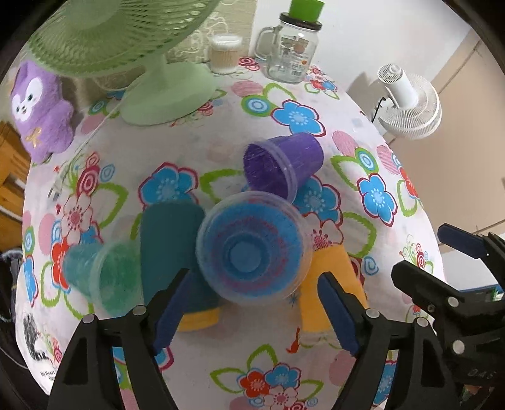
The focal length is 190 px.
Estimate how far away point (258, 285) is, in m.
0.124
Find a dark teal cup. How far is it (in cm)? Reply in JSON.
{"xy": [167, 239], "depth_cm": 14.3}
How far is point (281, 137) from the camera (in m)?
0.181
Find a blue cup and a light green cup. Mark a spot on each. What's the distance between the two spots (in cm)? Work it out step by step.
Blue cup: pixel (248, 249), depth ≈ 12.8 cm
Light green cup: pixel (104, 277), depth ≈ 13.4 cm
Offset across the image ≈ 14.0 cm
Depth offset = 13.4 − 12.8 = 0.6 cm
Total distance = √(offset across the image² + depth offset²) = √(14.0² + 0.6²) = 14.0 cm
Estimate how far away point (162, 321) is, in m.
0.069
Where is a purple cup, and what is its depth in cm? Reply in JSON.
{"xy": [283, 163], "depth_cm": 15.3}
